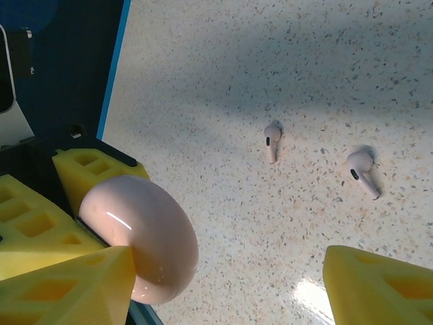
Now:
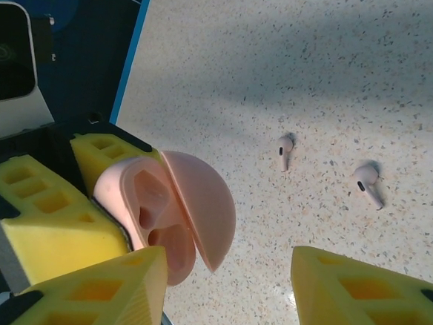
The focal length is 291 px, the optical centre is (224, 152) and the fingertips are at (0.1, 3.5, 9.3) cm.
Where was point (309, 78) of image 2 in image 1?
[295, 60]
